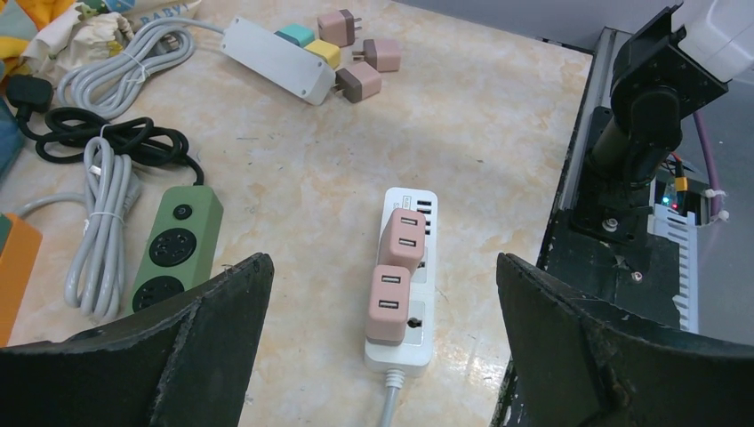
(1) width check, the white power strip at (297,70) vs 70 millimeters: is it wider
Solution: no
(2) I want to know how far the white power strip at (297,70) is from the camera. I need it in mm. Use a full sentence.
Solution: By my estimate, the white power strip at (297,70) is 444 millimeters from the camera.
